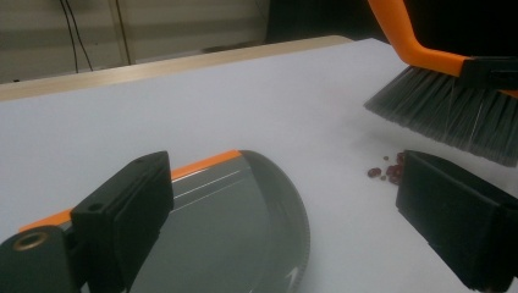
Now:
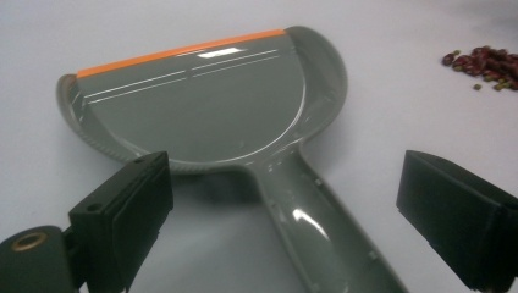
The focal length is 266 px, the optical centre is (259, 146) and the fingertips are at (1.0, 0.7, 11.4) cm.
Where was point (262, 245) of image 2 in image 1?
out of view
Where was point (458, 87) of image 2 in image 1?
[391, 194]
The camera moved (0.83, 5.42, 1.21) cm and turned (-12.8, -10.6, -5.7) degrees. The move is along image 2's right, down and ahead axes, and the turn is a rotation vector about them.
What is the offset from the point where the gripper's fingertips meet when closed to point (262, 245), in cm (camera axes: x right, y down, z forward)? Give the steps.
In image 1: out of view, so can't triangulate
Depth ≈ 13.2 cm
Right of the camera = (x - centre x) * depth / focal length = (262 - 259) * 13.2 / 266 = 0.1 cm
Down from the camera = (y - centre y) * depth / focal length = (245 - 146) * 13.2 / 266 = 4.9 cm
Offset = (right, down, depth) - fingertips = (0.1, 4.9, 13.2) - (1.0, 0.7, 11.4) = (-0.9, 4.2, 1.8) cm
Between the fingers? no
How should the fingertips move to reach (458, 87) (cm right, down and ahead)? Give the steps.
In image 1: (391, 194)
Lens distortion: small
With the camera's turn undone = (391, 194) rotated by (12.8, 10.6, 5.7) degrees = (452, 153)
Disparity in y = 153 - 87 = 66 px
Pixels from centre = 153 - 146 = 7 px
Depth = (focal length * move down - pixels from centre * move ahead) / disparity = (266 * 5.42 - 7 * 1.21) / 66 = (1441.72 - 8.47) / 66 = 1433.25 / 66 = 21.7 cm
Right of the camera ≈ 16.5 cm
Down from the camera ≈ -4.9 cm
Offset = (right, down, depth) - fingertips = (16.5, -4.9, 21.7) - (1.0, 0.7, 11.4) = (15.5, -5.6, 10.3) cm
Between the fingers? no
